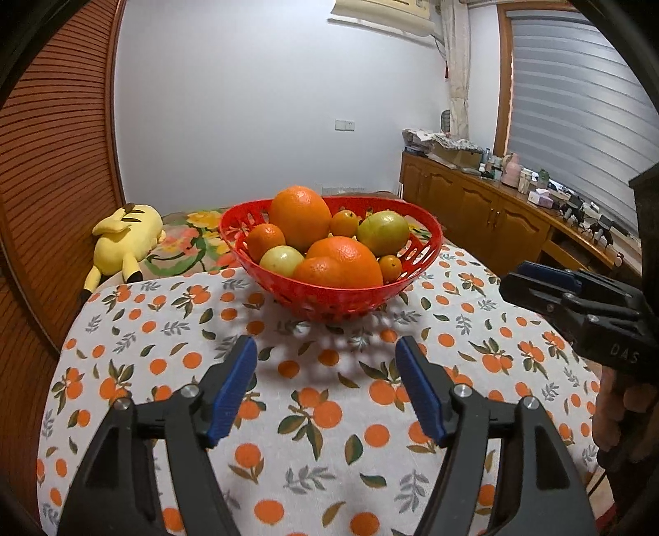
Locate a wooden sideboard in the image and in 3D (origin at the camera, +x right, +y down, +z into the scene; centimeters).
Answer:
[494,223], at (101.7, -30.7, 127.7)

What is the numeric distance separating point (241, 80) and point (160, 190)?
1.091 metres

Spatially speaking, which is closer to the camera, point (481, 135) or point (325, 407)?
point (325, 407)

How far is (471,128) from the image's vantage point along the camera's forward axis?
1649 mm

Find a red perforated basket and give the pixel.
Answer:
[363,301]

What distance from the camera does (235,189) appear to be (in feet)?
6.240

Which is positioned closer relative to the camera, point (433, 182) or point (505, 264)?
point (505, 264)

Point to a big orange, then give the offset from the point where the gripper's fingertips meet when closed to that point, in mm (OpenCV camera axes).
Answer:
[300, 217], offset (-32, -100, 157)

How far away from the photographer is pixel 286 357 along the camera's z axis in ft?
0.768

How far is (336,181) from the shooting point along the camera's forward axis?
2124 millimetres

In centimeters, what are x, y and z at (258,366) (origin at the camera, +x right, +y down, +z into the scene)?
(-6.6, 8.8, 22.2)

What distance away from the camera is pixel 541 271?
0.473 ft

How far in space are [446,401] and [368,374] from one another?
163mm

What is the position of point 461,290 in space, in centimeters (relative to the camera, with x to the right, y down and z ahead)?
(19.9, 2.4, 34.2)

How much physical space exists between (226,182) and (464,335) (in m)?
2.030

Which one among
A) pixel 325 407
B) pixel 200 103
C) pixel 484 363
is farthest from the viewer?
pixel 200 103

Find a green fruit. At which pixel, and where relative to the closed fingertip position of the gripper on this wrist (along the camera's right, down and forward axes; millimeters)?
[383, 233], offset (64, -81, 152)

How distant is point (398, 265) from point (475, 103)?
2215 mm

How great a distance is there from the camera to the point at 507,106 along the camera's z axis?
1241mm

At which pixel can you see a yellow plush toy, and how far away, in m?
[120,239], 0.631 m

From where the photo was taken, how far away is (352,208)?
0.370 metres

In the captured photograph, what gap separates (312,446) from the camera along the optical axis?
161 mm
